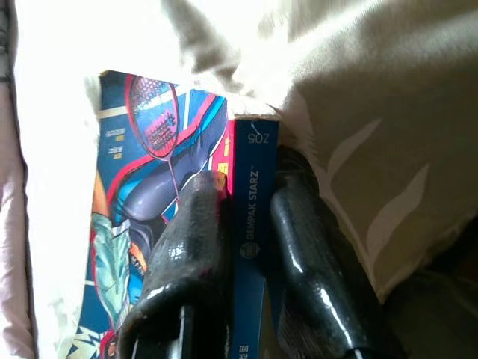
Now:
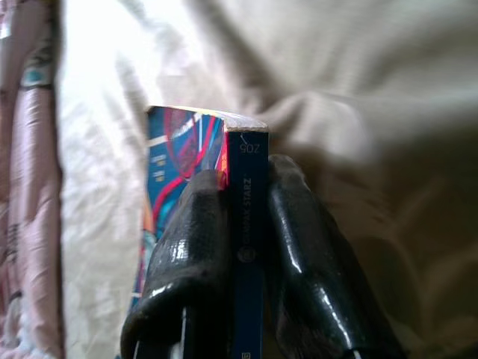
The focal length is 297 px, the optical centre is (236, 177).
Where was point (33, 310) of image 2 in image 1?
[1, 312]
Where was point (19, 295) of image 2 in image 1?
out of view
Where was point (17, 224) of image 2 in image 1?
out of view
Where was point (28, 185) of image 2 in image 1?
out of view
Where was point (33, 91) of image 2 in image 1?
out of view
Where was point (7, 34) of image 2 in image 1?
out of view
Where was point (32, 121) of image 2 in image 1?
out of view
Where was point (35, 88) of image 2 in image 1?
out of view
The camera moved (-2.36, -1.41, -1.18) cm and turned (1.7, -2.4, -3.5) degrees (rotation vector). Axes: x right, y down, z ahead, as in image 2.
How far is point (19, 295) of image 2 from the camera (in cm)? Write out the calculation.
Match in image 1: out of view, so can't triangulate
Depth ≈ 53.1 cm
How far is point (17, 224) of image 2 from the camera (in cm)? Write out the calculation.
Match in image 1: out of view, so can't triangulate
Depth ≈ 57.9 cm
